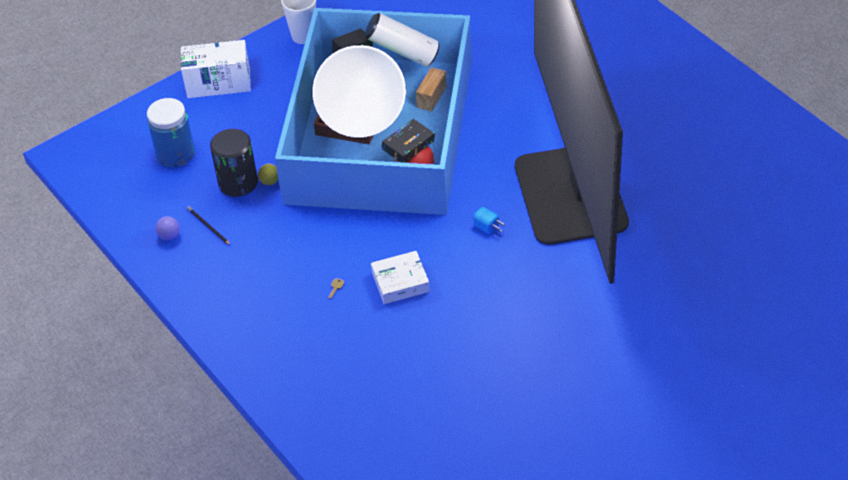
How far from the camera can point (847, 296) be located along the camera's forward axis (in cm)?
278.8

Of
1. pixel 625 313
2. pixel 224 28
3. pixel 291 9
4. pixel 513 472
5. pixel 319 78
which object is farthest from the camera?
pixel 224 28

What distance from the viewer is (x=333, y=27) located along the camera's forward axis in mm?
3180

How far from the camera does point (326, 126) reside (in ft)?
10.077

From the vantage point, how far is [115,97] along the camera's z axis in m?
4.527

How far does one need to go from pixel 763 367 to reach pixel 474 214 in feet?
1.874

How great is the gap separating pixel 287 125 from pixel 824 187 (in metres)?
0.967

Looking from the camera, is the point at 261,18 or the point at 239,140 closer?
the point at 239,140

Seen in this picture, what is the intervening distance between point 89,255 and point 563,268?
1.688 m

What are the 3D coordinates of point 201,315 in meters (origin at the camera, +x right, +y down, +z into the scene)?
(-0.382, 0.130, 2.832)

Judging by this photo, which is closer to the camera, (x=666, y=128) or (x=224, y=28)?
(x=666, y=128)

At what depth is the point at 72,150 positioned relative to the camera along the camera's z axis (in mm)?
3109

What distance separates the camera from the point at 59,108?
451.0 cm

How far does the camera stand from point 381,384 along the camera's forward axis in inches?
106.97

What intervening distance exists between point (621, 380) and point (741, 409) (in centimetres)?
19.8

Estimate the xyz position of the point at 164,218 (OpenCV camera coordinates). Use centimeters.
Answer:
(-46.0, -3.8, 292.7)

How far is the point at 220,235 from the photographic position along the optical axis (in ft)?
9.648

